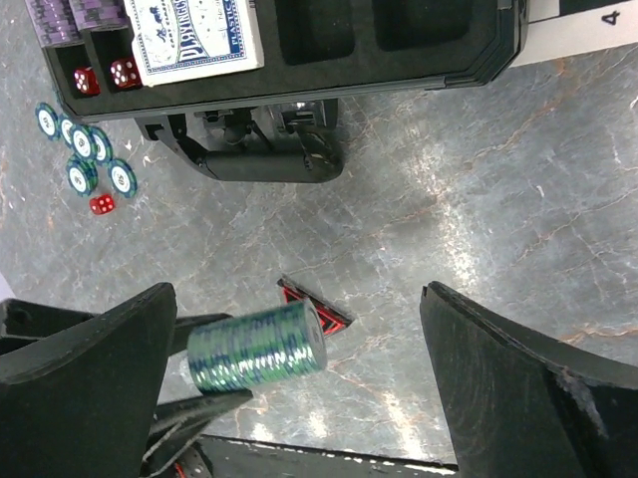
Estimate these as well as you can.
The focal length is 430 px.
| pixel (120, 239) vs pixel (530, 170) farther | pixel (120, 239) |
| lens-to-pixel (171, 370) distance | 50.1 centimeters |
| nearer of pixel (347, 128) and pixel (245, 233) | pixel (347, 128) |
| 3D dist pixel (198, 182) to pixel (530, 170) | 25.6 centimeters |
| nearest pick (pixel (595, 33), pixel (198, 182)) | pixel (595, 33) |
